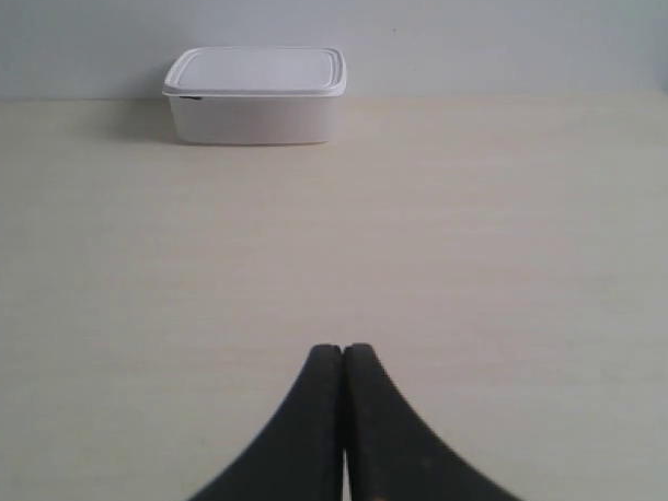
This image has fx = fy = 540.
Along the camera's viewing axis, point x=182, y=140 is 58.7 cm out.
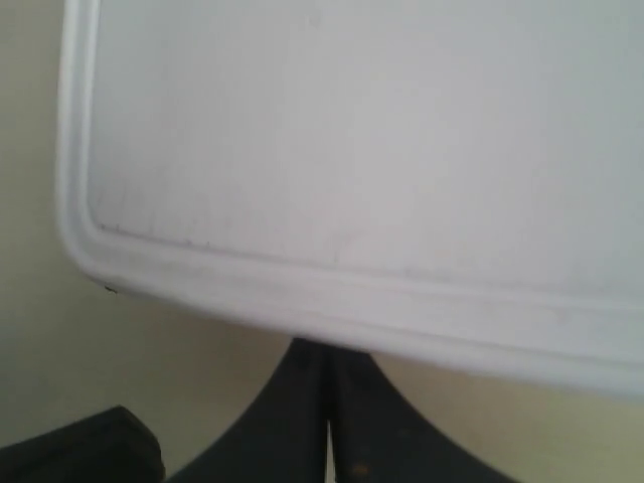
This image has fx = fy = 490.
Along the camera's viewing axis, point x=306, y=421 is 7.7 cm out.
